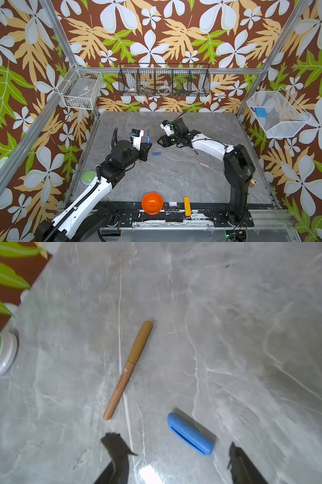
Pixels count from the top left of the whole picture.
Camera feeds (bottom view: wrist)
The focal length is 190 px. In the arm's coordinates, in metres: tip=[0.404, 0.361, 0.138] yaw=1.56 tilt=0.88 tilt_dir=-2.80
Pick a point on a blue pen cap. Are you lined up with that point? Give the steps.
Blue pen cap: pixel (190, 437)
Going straight down, the gripper lands at: (220, 439)
Gap right in the image: about -0.030 m
Gap up in the image: about 0.002 m
Image right, in the arm's axes = (cos(yaw), sin(yaw)) = (cos(1.56), sin(1.56)) = (0.011, 1.000)
Image up, in the arm's axes = (-sin(yaw), cos(yaw)) = (-1.000, 0.011)
Move = gap right * image right + gap up * image up = -0.030 * (0.011, 1.000) + 0.002 * (-1.000, 0.011) = (-0.002, -0.030) m
Goal = tip + move = (0.404, 0.361) + (-0.002, -0.030) = (0.402, 0.331) m
Distance to move = sqrt((-0.002)^2 + (-0.030)^2) = 0.030 m
Lined up (within 0.02 m)? 0.030 >= 0.02, so no
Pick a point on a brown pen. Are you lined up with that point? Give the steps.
Brown pen: pixel (128, 370)
Going straight down, the gripper lands at: (220, 439)
Gap right in the image: about -0.117 m
Gap up in the image: about 0.080 m
Image right, in the arm's axes = (cos(yaw), sin(yaw)) = (cos(1.56), sin(1.56)) = (0.011, 1.000)
Image up, in the arm's axes = (-sin(yaw), cos(yaw)) = (-1.000, 0.011)
Move = gap right * image right + gap up * image up = -0.117 * (0.011, 1.000) + 0.080 * (-1.000, 0.011) = (-0.081, -0.116) m
Goal = tip + move = (0.404, 0.361) + (-0.081, -0.116) = (0.323, 0.245) m
Distance to move = sqrt((-0.081)^2 + (-0.116)^2) = 0.141 m
Lined up (within 0.02 m)? 0.141 >= 0.02, so no
